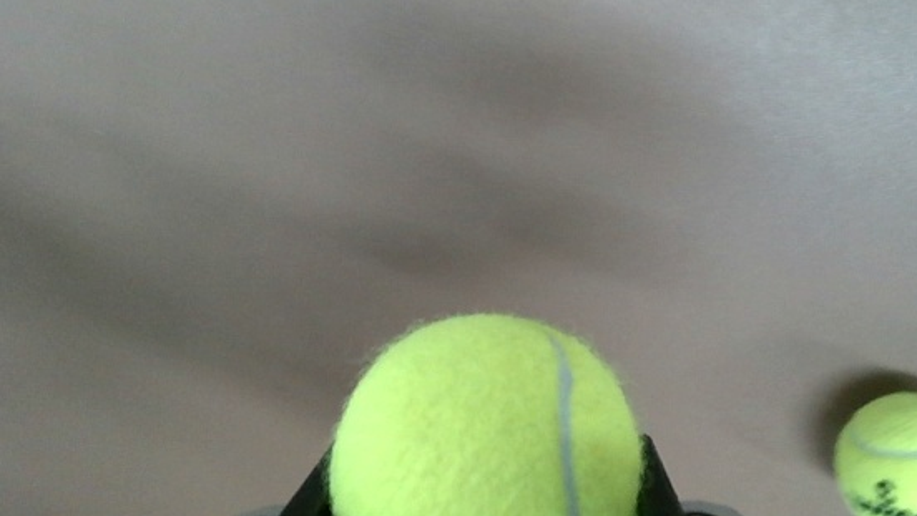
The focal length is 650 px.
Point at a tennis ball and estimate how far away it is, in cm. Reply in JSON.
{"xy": [485, 465], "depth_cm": 10.5}
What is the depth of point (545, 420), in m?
0.112
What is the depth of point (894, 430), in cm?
26.7
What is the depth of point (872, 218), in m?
0.286
